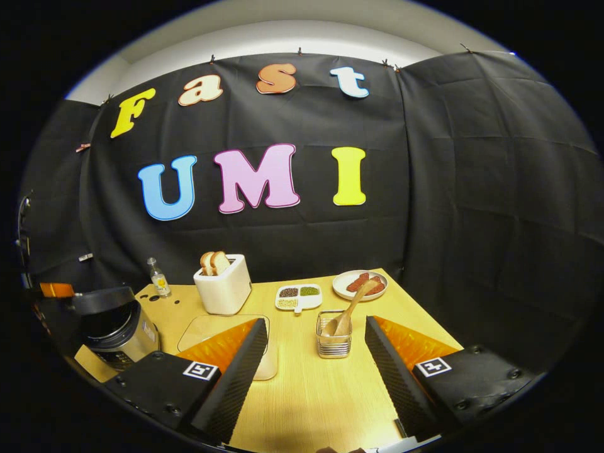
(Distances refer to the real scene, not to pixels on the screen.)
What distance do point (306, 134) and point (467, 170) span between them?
0.768 meters

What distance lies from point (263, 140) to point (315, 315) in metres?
0.782

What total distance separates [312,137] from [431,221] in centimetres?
73.9

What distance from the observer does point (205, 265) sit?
559 mm

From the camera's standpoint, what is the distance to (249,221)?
833mm

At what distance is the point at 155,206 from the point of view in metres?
0.731

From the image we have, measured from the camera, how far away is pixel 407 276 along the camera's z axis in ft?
3.271

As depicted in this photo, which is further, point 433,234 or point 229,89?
point 433,234

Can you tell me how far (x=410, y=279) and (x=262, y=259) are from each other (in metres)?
0.810

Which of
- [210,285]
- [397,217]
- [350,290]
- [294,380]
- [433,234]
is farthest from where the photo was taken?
[397,217]

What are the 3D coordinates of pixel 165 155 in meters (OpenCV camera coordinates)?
(-0.619, -0.364, 0.703)

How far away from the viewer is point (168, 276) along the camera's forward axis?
0.785 metres

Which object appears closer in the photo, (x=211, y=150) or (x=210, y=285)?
(x=210, y=285)

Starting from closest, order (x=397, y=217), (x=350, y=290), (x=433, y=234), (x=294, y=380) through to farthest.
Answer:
1. (x=294, y=380)
2. (x=350, y=290)
3. (x=433, y=234)
4. (x=397, y=217)

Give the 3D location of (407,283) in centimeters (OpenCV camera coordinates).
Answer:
(59.7, 36.7, 99.6)

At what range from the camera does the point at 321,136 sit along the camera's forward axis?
839 mm

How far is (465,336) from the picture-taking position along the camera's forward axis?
60.4cm

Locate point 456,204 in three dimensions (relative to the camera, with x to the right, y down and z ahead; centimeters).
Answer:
(71.2, -12.5, 73.0)

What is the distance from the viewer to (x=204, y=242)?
0.806 metres

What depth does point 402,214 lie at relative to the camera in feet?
3.198

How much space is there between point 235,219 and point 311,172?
39.9 cm

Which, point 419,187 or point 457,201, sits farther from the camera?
point 419,187

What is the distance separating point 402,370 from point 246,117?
972 millimetres
